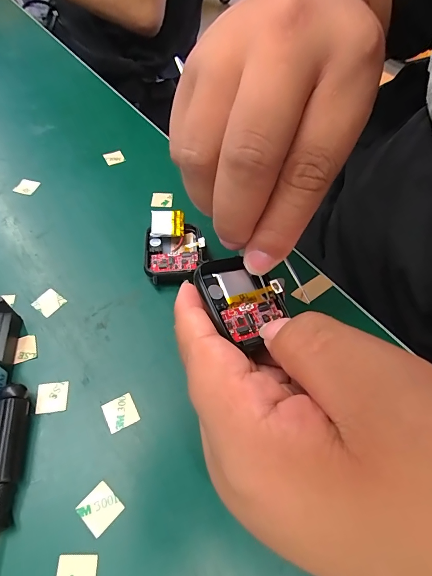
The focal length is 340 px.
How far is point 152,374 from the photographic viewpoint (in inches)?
6.94

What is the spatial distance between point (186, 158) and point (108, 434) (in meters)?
0.130

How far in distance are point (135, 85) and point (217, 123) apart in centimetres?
65.0

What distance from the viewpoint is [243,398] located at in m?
0.104

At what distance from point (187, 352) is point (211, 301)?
0.088 ft

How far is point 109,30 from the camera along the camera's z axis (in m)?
0.624

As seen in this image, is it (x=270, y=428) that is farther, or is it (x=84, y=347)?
(x=84, y=347)

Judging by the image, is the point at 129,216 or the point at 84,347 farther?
the point at 129,216

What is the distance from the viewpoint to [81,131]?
299 millimetres

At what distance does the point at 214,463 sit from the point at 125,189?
215 millimetres

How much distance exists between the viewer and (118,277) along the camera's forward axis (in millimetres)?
211

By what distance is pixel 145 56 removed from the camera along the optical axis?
646 mm

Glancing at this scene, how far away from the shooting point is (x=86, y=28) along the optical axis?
0.607m

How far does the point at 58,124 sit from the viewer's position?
0.303m

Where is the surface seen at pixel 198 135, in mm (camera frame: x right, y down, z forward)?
(-7, -57, 128)

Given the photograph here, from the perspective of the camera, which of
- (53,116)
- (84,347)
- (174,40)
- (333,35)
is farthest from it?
(174,40)

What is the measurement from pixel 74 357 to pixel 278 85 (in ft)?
0.515

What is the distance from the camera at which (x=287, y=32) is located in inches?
4.50

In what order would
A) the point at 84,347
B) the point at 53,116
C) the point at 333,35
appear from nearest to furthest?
the point at 333,35 < the point at 84,347 < the point at 53,116

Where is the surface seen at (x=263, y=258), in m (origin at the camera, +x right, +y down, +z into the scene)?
(0.020, -0.013, 0.148)

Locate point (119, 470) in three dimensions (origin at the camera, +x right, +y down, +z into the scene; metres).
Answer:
(-0.045, 0.084, 0.150)

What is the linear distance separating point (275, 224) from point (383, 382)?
0.239 ft

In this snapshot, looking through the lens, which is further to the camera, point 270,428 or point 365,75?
point 365,75
